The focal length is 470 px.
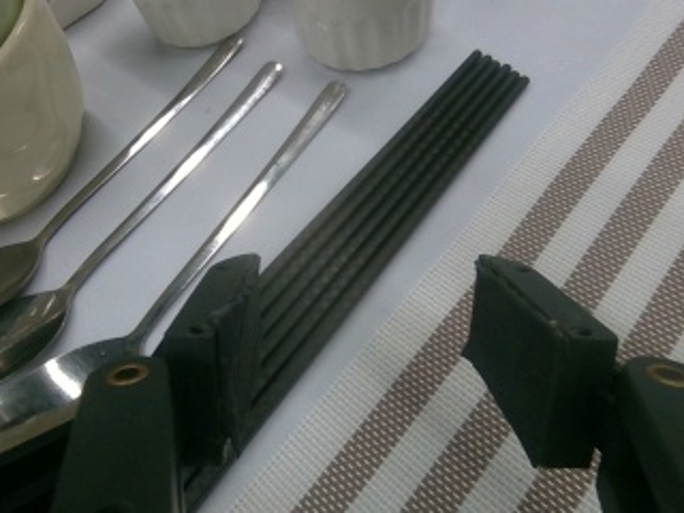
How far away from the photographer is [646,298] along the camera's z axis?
147 millimetres

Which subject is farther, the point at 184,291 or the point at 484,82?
the point at 484,82

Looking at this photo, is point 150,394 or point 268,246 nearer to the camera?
point 150,394

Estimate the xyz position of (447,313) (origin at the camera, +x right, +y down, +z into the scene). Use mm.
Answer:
(34, 18, 152)

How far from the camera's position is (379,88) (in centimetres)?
20.2

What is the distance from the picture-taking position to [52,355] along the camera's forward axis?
0.529ft

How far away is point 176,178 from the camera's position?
0.193 metres

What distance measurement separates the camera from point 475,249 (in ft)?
0.529

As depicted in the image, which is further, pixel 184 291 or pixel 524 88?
pixel 524 88

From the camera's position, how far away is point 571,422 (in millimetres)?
73

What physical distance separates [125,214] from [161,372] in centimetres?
13.9

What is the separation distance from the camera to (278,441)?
0.458ft

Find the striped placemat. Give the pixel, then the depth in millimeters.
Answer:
(620, 193), 165 millimeters

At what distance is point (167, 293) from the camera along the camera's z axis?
6.56 inches

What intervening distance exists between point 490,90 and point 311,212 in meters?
0.090

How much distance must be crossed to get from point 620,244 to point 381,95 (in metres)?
0.109

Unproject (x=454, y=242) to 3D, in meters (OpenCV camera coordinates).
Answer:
(0.039, -0.005, 0.163)

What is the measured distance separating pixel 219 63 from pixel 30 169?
3.88 inches
